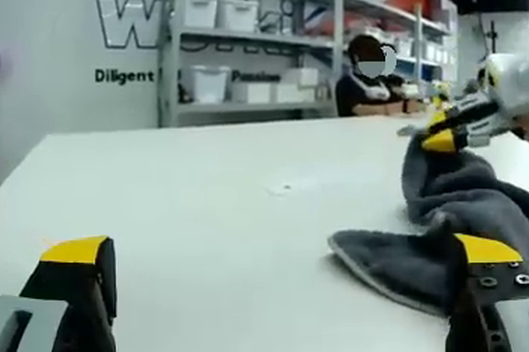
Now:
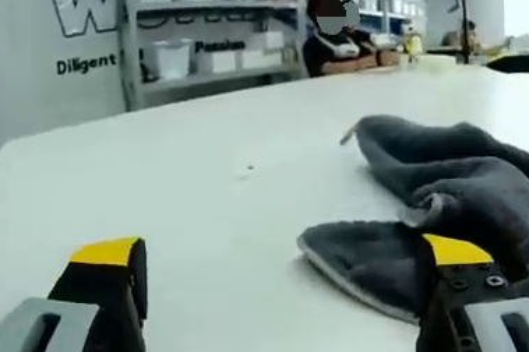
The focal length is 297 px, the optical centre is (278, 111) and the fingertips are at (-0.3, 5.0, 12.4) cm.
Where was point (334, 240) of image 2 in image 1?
[361, 244]
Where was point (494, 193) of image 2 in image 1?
[487, 215]
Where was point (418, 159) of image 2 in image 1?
[432, 190]
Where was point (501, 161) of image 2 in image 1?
[499, 194]
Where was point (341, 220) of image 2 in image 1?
[363, 229]
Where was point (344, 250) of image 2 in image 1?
[369, 253]
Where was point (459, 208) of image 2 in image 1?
[459, 225]
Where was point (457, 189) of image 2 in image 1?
[458, 210]
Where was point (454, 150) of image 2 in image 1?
[461, 183]
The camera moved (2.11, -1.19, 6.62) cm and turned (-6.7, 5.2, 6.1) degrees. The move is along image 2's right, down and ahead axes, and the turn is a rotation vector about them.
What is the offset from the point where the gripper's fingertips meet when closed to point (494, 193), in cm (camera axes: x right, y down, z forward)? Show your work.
Match in image 1: (487, 215)
Lens distortion: too large to triangulate
Depth by eye ≈ 16.1 cm
Right of the camera ≈ 15.1 cm
Down from the camera ≈ 5.8 cm
Offset = (right, down, depth) − fingertips = (15.1, 5.8, 16.1) − (-0.3, 5.0, 12.4) = (15.4, 0.8, 3.7) cm
Between the fingers? no
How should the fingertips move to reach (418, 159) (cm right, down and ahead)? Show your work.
Match in image 1: (432, 190)
Lens distortion: too large to triangulate
Depth by eye ≈ 30.2 cm
Right of the camera ≈ 15.5 cm
Down from the camera ≈ 5.4 cm
Offset = (right, down, depth) − fingertips = (15.5, 5.4, 30.2) − (-0.3, 5.0, 12.4) = (15.8, 0.4, 17.8) cm
Between the fingers? no
